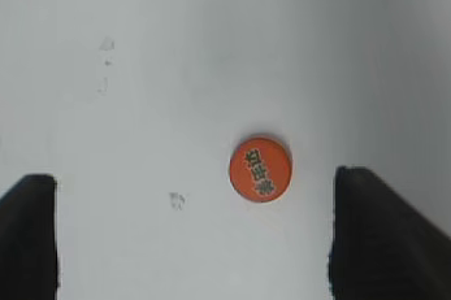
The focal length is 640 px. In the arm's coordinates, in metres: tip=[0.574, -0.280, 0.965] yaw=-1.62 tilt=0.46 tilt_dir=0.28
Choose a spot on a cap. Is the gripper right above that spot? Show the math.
Cap: at (260, 169)
Where the gripper would land: (248, 147)
Offset right in the image ≈ 0.004 m
Offset up in the image ≈ -0.010 m
Image right, in the arm's axes = (cos(yaw), sin(yaw)) = (cos(-1.62), sin(-1.62)) = (-0.049, -0.999)
Image up, in the arm's axes = (-sin(yaw), cos(yaw)) = (0.999, -0.049)
Move = offset right × image right + offset up × image up = 0.004 × (-0.049, -0.999) + (-0.010) × (0.999, -0.049) = (-0.010, -0.004) m
Target = tip + move = (0.574, -0.280) + (-0.010, -0.004) = (0.564, -0.284) m
Length of the move = √((-0.010)² + (-0.004)²) = 0.011 m
Lined up (within 0.02 m)? 0.011 < 0.02, so yes
